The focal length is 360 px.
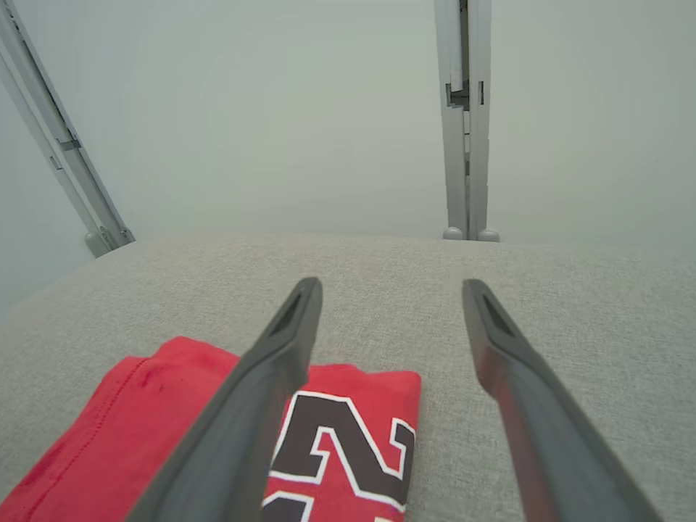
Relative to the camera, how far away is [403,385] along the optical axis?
20.8 cm

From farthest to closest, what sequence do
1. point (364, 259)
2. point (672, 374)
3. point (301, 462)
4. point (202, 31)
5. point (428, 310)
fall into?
point (202, 31) → point (364, 259) → point (428, 310) → point (672, 374) → point (301, 462)

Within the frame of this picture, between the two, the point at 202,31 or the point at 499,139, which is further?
the point at 202,31

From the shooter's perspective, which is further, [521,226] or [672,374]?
[521,226]

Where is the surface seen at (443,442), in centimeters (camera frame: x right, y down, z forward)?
(5.4, 10.2, 19.6)

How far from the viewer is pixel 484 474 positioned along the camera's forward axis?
178 mm

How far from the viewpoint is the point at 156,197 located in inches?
38.63

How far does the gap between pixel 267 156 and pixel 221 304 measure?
49.3 centimetres

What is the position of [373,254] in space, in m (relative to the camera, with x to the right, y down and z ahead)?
(0.029, -0.007, 0.404)

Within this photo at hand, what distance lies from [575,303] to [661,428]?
0.360 feet

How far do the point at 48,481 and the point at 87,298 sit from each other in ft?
0.973

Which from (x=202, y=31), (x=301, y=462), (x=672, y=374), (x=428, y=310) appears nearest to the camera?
(x=301, y=462)

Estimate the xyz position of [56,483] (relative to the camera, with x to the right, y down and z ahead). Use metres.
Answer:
(-0.155, 0.118, 0.196)

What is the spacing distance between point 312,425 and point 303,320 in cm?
11.8

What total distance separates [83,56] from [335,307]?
91.5cm

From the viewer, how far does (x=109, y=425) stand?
0.732 ft

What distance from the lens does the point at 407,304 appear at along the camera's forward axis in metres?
0.305

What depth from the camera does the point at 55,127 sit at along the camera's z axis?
93.2cm

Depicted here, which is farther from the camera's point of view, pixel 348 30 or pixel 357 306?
pixel 348 30

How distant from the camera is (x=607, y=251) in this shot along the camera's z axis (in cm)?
33.4

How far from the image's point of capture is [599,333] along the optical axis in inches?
9.31

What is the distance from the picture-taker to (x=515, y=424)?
0.068 metres

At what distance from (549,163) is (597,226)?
14.2cm
